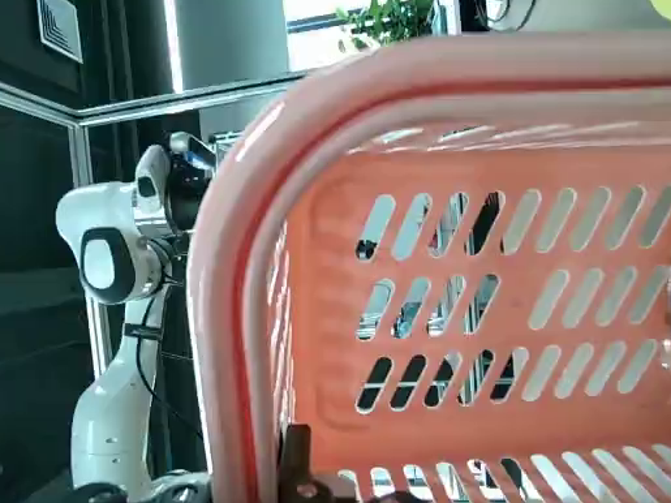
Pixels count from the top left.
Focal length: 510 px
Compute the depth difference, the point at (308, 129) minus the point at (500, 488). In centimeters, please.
-15.1 cm
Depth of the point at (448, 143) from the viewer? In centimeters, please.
23.4 cm
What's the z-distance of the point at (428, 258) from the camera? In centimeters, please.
26.7 cm
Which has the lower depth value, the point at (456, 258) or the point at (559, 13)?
the point at (456, 258)
